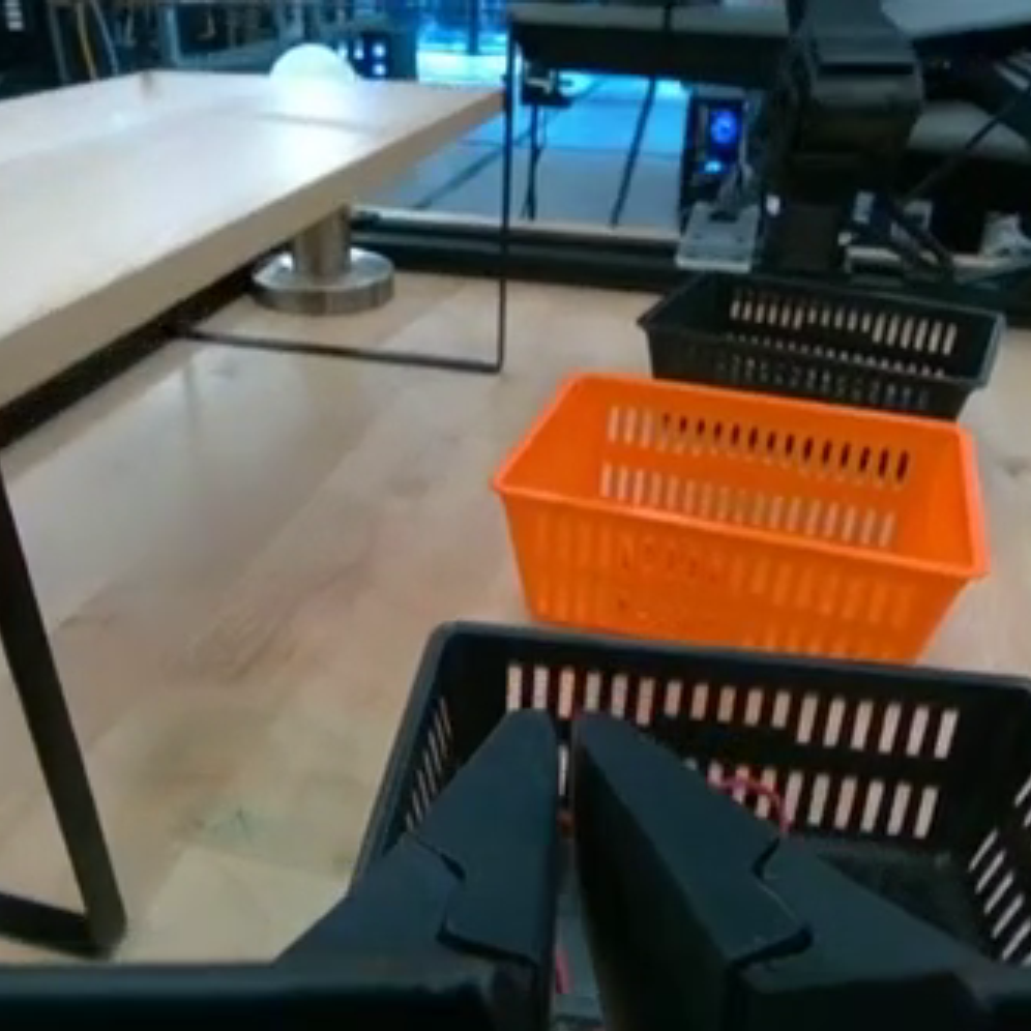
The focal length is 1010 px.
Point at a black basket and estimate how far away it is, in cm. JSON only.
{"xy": [852, 367], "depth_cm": 44.1}
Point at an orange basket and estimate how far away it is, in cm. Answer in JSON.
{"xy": [666, 529], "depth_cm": 31.4}
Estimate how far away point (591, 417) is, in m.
0.411
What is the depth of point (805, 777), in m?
0.265
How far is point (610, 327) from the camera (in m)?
0.641
